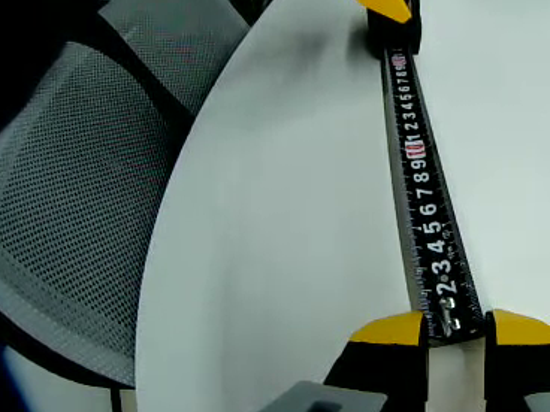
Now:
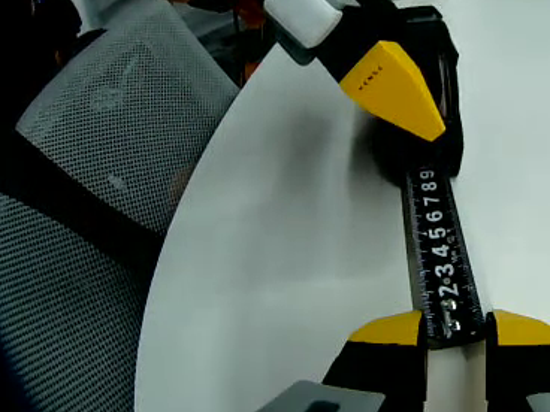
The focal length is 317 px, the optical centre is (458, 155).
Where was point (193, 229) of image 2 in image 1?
[220, 109]
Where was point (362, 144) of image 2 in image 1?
[352, 46]
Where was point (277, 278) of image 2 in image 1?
[289, 119]
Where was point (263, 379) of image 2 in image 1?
[272, 178]
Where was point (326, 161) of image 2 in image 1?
[326, 57]
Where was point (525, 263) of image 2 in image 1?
[459, 99]
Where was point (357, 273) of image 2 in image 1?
[347, 108]
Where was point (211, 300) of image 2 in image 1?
[235, 143]
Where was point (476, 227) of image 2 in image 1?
[427, 82]
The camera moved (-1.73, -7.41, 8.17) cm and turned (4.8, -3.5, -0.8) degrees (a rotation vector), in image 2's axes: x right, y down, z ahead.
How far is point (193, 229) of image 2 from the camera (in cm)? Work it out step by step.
In image 1: (220, 109)
Lens distortion: too large to triangulate
Estimated depth ≈ 15.2 cm
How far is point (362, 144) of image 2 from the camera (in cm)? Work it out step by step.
In image 1: (352, 46)
Lens distortion: too large to triangulate
Estimated depth ≈ 21.0 cm
